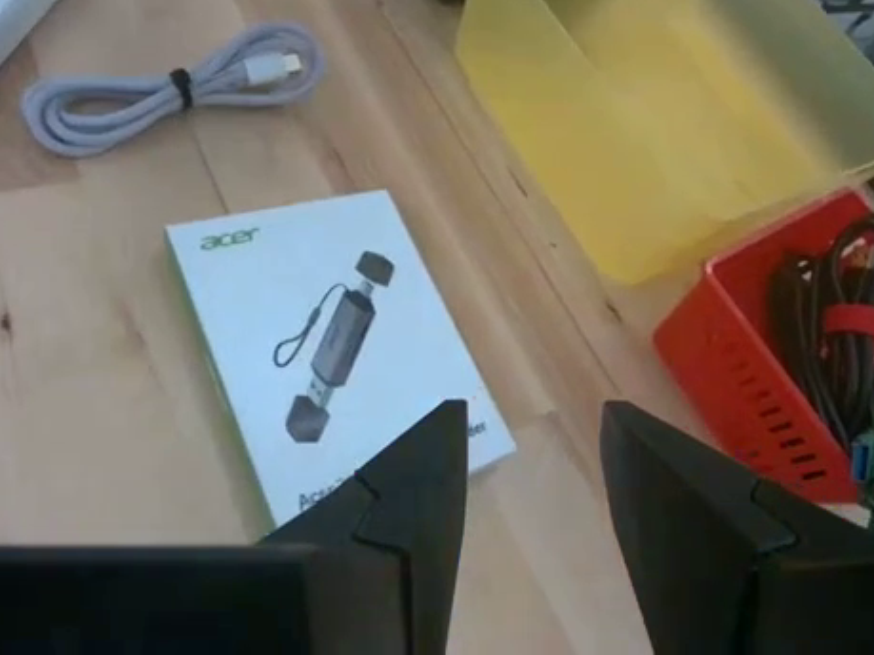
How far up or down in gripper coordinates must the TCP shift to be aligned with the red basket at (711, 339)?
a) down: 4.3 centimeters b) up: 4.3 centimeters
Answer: a)
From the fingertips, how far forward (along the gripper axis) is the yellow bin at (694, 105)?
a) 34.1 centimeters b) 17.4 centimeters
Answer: a)
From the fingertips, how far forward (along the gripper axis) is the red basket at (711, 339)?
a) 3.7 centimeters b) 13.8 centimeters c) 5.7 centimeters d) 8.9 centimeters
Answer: b)
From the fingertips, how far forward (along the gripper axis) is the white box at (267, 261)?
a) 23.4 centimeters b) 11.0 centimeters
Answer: b)
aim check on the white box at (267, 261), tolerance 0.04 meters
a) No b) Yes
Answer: a)
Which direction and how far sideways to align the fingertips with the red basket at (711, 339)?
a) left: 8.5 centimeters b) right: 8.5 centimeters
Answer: b)
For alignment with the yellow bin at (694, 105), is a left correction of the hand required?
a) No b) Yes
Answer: a)
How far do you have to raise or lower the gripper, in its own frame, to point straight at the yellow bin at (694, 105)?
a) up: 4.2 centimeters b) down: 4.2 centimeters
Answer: a)
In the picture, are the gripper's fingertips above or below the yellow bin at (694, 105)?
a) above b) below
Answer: b)
